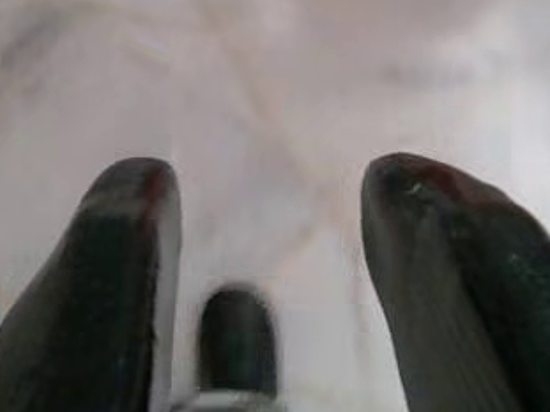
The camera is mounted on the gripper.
Operator: the camera and the surface at column 480, row 296 less than 4 inches apart?
Robot: Yes
Operator: Camera distance of the surface at column 179, row 145? Answer in inches.
Robot: Looks like 27.3 inches.
Operator: What's the camera's distance to the surface at column 306, row 144? Answer in inches.
Robot: Somewhere near 27.3 inches.
Operator: Find the depth of the surface at column 262, row 39. Answer in inches.
Robot: That's 27.8 inches.
Operator: Distance of the surface at column 305, row 172 from the lens? Answer in inches.
Robot: The camera is 27.2 inches from the surface at column 305, row 172.
Operator: What's the camera depth reading for the surface at column 213, row 43? Answer in inches.
Robot: I'd estimate 27.8 inches.
